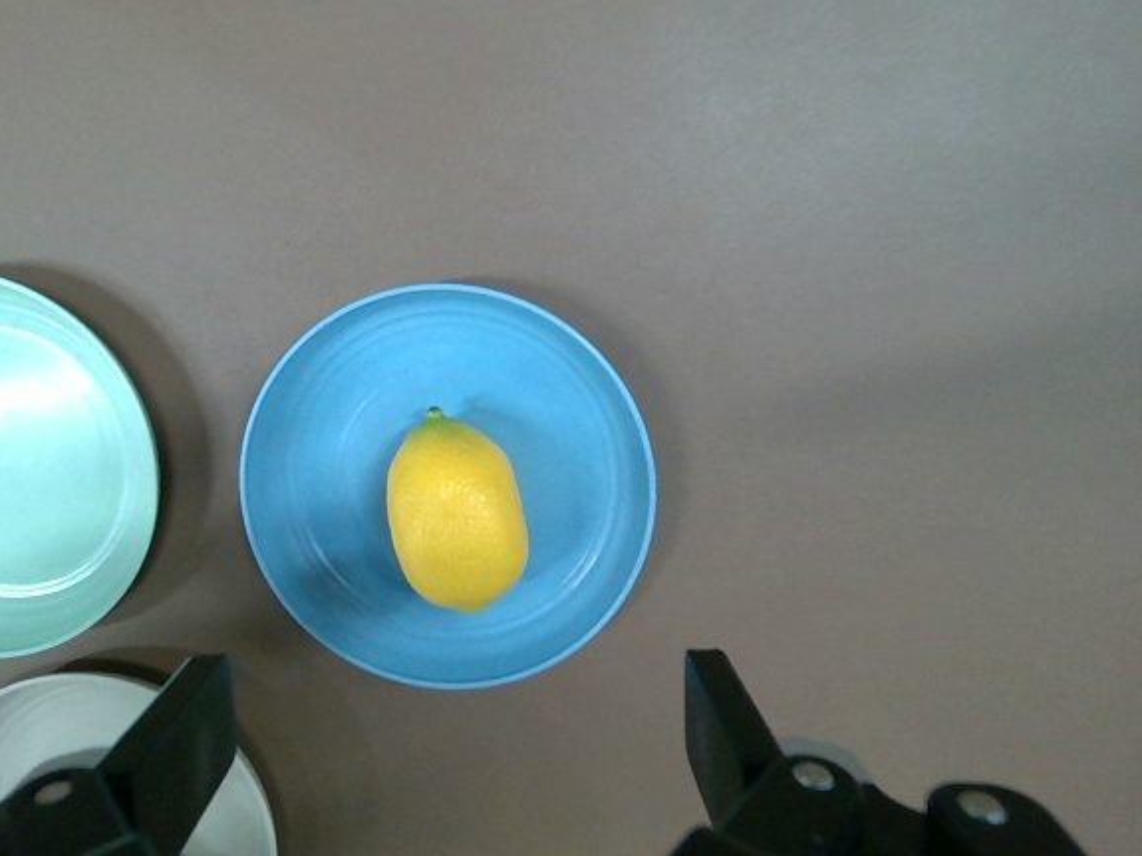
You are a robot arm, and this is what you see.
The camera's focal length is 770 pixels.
Which of the two, the lemon or the blue plate at (481,354), is physically smaller?
lemon
Is the blue plate at (481,354) located up or down from the lemon, as seen in the picture?
up
